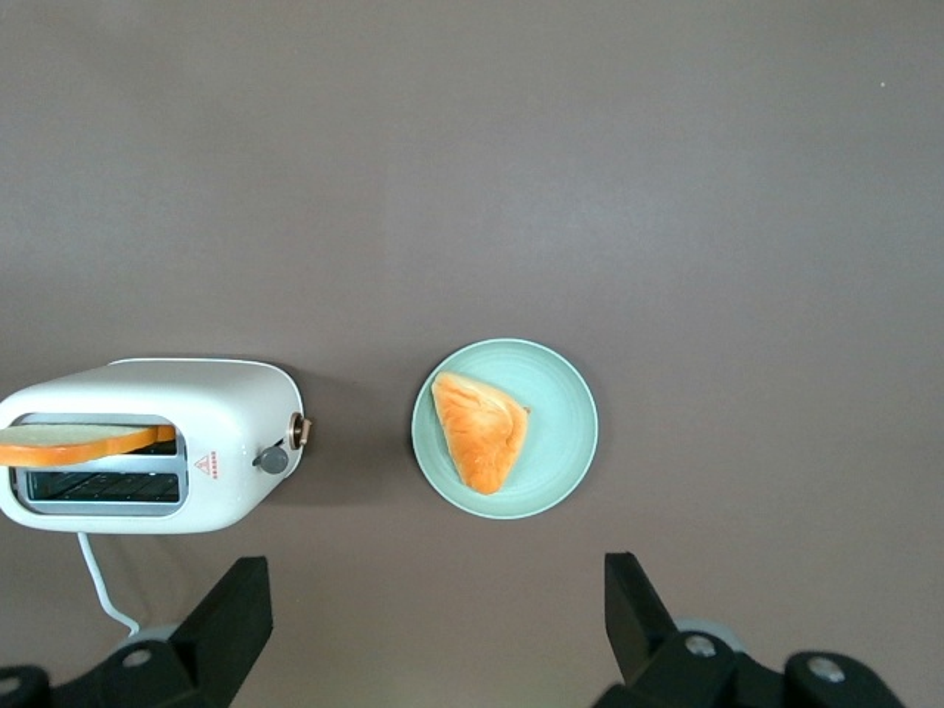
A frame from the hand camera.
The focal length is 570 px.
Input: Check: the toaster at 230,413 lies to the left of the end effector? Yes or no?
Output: Yes.
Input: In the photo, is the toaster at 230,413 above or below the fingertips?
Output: Above.
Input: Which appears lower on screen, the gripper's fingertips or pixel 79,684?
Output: Pixel 79,684.
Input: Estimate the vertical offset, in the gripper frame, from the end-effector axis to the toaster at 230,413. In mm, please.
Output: Down 37mm.
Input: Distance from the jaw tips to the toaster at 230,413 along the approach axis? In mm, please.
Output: 319mm.
